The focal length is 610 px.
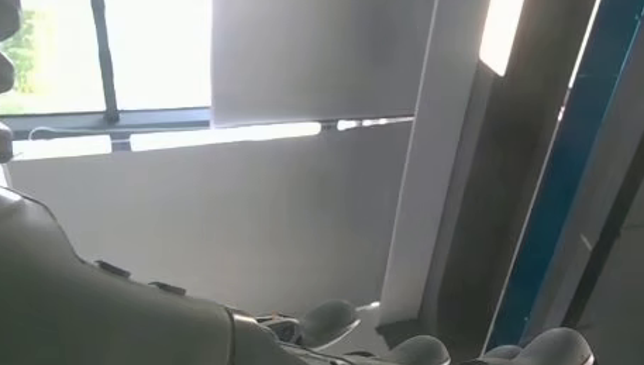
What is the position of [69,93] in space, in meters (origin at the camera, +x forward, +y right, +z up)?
(2.254, -0.845, 0.303)

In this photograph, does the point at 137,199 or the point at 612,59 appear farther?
the point at 137,199

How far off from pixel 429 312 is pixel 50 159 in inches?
69.21

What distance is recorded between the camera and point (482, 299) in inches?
113.65

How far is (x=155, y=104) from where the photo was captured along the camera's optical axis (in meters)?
2.342

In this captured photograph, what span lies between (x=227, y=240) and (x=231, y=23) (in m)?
0.883

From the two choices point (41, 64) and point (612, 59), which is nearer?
point (612, 59)

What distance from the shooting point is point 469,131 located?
254.7 cm

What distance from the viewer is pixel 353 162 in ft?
8.458

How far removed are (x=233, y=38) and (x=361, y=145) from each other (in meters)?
0.669

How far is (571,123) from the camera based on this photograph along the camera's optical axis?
57.51 inches

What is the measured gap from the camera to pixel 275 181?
99.36 inches

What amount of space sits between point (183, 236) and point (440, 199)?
3.584ft

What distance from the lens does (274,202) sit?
256.5 centimetres

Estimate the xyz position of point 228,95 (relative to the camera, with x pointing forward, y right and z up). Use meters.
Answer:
(2.326, -0.328, 0.320)

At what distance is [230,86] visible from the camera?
231.9cm

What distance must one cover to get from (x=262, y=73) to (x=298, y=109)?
19.4 cm

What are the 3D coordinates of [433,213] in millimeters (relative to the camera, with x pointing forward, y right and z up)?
(2722, 511, -141)

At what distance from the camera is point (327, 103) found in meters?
2.436

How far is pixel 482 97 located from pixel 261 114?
0.897 meters

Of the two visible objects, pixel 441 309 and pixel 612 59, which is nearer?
pixel 612 59
